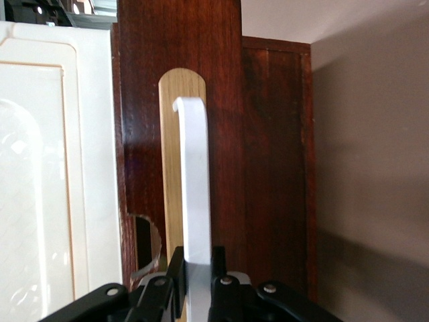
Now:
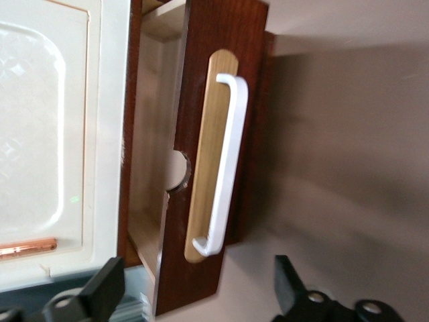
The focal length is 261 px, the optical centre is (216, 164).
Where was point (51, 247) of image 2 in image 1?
out of view
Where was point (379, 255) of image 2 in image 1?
out of view
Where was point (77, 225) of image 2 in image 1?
out of view
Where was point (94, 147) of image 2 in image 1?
[84, 225]
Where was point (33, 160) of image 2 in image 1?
[8, 251]
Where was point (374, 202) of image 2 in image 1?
out of view
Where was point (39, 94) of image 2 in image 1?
[11, 170]
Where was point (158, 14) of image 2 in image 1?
hidden
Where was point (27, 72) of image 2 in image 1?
out of view
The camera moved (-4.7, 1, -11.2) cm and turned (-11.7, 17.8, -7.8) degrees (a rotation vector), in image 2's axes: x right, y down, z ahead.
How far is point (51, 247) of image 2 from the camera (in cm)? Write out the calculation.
Match in image 1: out of view, so can't triangulate
Depth ≈ 30.5 cm
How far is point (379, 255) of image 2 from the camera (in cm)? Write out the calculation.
Match in image 1: out of view, so can't triangulate
Depth ≈ 26.1 cm
